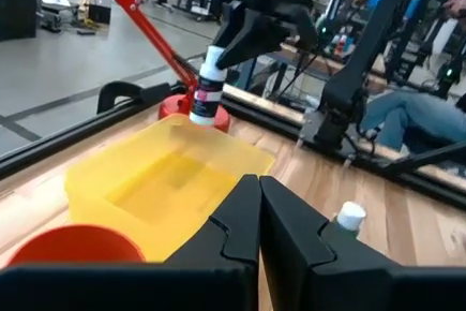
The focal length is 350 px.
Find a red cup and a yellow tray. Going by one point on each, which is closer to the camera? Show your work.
Red cup: at (74, 242), depth ≈ 25.5 cm
Yellow tray: at (148, 188), depth ≈ 50.0 cm
Compare the depths: 25.5 < 50.0
Answer: red cup
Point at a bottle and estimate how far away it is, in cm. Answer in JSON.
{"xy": [349, 218], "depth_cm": 42.1}
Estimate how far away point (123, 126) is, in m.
0.636
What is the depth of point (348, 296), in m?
0.044
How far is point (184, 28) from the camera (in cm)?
470.3
